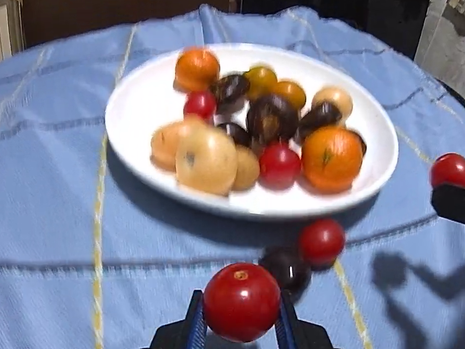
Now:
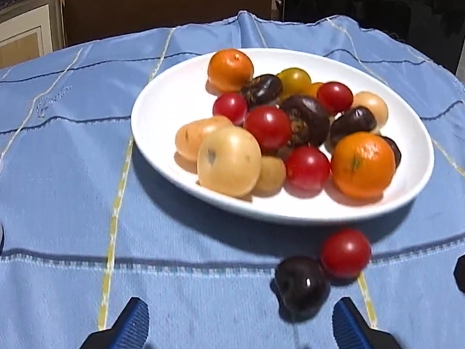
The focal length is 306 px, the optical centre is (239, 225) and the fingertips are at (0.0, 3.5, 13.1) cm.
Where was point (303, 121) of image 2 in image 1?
[274, 120]
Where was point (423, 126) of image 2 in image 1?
[386, 116]
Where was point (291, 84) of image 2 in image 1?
[258, 82]
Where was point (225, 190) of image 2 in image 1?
[204, 189]
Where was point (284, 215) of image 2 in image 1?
[263, 212]
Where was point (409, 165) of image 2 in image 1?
[375, 155]
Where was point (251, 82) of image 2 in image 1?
[219, 82]
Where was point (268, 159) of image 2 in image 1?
[243, 158]
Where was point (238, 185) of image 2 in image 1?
[217, 185]
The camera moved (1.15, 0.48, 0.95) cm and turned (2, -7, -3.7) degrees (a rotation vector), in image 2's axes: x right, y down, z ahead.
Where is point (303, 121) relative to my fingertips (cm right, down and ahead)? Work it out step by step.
Match in image 1: (274, 120)
Lens distortion: too large to triangulate
Depth ≈ 19.7 cm
Right of the camera ≈ 4.4 cm
Down from the camera ≈ -7.1 cm
Offset = (right, down, depth) - fingertips = (4.4, -7.1, 19.7) - (0.0, 3.5, 13.1) = (4.4, -10.6, 6.6) cm
Would closing now pinch that exact spot? no
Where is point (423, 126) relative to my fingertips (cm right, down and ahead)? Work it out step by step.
Match in image 1: (386, 116)
Lens distortion: too large to triangulate
Depth ≈ 23.3 cm
Right of the camera ≈ 16.8 cm
Down from the camera ≈ -9.0 cm
Offset = (right, down, depth) - fingertips = (16.8, -9.0, 23.3) - (0.0, 3.5, 13.1) = (16.8, -12.5, 10.2) cm
Would closing now pinch that exact spot? no
